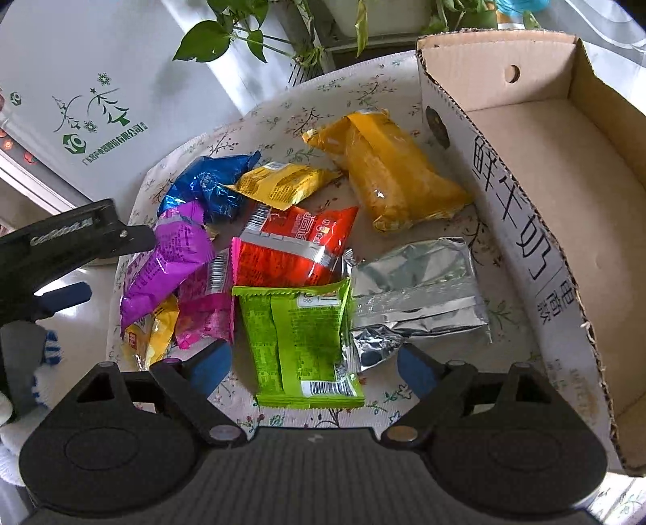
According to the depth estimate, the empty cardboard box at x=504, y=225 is 14.7 cm from the camera.
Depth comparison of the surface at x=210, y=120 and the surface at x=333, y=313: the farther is the surface at x=210, y=120.
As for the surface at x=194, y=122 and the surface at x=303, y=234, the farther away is the surface at x=194, y=122.
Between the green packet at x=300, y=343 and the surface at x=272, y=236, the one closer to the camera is the green packet at x=300, y=343.
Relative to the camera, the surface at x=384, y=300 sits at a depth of 15.8 cm.
